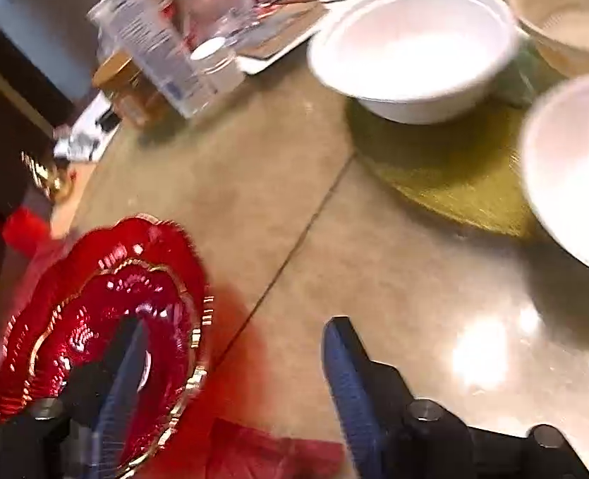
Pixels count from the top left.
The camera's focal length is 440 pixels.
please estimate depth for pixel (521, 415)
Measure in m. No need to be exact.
Looks like 0.20m.
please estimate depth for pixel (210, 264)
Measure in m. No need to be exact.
Looks like 0.35m.
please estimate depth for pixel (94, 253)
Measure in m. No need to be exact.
Looks like 0.30m.
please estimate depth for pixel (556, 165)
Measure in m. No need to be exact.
Looks like 0.21m.
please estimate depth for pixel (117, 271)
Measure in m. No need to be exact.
Looks like 0.30m.
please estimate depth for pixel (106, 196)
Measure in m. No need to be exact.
Looks like 0.47m.
